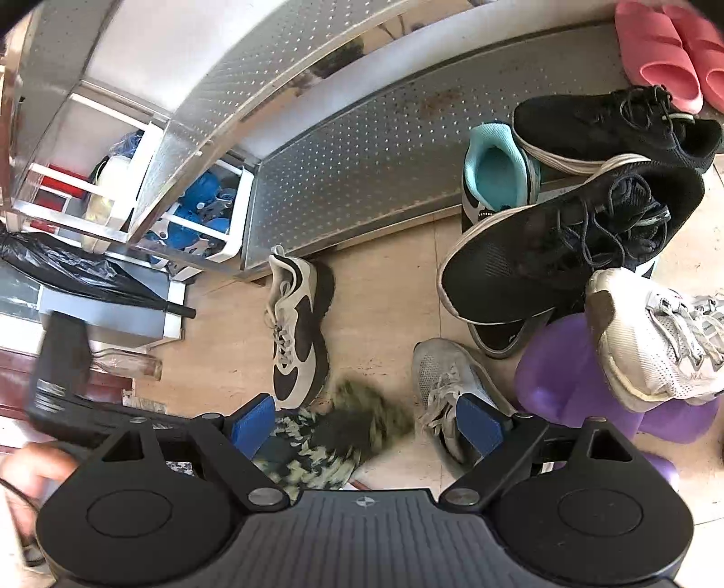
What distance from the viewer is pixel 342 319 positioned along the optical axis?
0.546 meters

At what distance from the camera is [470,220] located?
1.110 ft

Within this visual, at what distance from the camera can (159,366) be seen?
998 millimetres

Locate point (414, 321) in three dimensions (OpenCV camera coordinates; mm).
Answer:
(62, 15, 469)

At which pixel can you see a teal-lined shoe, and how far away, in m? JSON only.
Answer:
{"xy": [497, 172], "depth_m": 0.295}

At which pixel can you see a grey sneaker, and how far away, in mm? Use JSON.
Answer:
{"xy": [441, 385], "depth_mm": 335}

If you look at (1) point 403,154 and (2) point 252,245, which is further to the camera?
(2) point 252,245

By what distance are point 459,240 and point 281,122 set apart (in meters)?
0.549

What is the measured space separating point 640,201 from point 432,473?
39.2 centimetres

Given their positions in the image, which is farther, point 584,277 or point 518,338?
point 518,338

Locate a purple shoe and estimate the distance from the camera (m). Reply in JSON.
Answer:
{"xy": [565, 376], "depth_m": 0.259}

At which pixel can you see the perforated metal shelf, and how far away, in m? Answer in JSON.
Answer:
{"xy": [362, 154], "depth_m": 0.533}

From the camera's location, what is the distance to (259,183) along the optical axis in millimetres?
710

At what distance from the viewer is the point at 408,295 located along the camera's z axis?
480 millimetres

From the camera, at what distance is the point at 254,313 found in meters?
0.703

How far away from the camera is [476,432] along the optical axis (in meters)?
0.100

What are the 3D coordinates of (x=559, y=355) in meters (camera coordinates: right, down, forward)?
(0.167, 0.040, 0.264)

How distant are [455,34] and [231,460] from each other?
0.605 m

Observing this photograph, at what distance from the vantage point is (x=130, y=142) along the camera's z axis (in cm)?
50.2

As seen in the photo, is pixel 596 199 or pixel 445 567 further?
pixel 596 199

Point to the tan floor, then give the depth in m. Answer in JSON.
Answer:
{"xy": [379, 295], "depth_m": 0.511}

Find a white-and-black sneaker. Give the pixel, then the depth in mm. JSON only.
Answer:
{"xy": [297, 330], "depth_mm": 512}

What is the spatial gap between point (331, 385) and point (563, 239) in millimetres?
420
